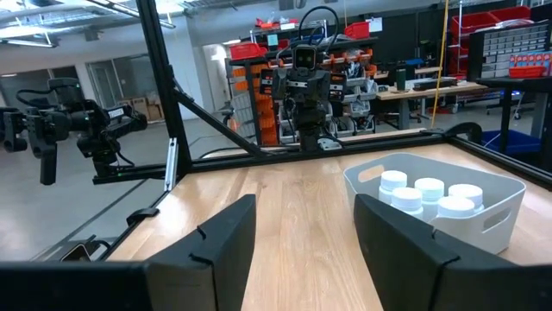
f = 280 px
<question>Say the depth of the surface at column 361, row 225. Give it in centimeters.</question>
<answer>9.7cm.</answer>
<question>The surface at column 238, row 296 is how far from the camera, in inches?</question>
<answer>3.1in.</answer>
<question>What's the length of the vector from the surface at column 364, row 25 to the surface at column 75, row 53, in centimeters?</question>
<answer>529.7cm.</answer>
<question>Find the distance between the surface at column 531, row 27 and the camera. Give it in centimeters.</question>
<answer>212.7cm.</answer>
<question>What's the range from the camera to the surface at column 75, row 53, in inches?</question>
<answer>199.0in.</answer>
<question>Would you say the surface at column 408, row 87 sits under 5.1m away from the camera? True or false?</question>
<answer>True.</answer>
